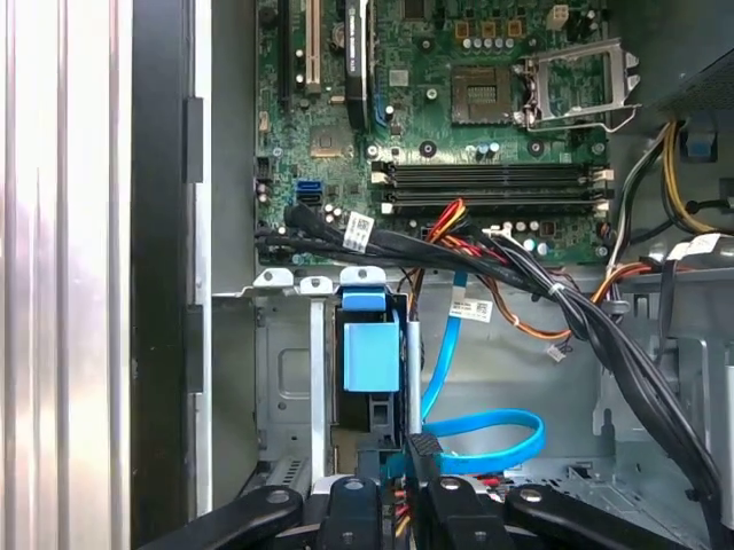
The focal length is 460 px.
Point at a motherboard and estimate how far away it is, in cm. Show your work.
Location: (398, 109)
Edge pixels: (257, 132), (604, 132)
Span in pixels = 604 − 257 = 347 px
Real span ≈ 24.1 cm
Depth = focal length × real span / span in pixels = 460 × 24.1 / 347 = 31.9 cm
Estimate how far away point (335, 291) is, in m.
0.175
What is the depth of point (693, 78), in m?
0.243
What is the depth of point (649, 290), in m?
0.266
